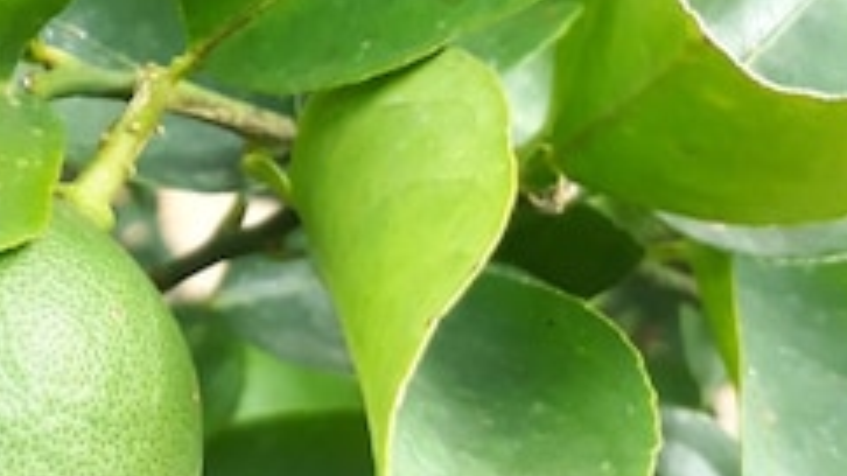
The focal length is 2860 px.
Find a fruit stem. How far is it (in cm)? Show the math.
Pixel: (127, 141)
Edge pixels: (85, 215), (180, 57)
Apparent span = √((180 - 85)² + (215 - 57)²) = 184 px
Actual span ≈ 1.9 cm
Depth = focal length × actual span / apparent span = 2860 × 1.9 / 184 = 29.5 cm
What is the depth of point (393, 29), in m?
0.28
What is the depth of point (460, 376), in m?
0.28
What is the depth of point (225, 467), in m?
0.42
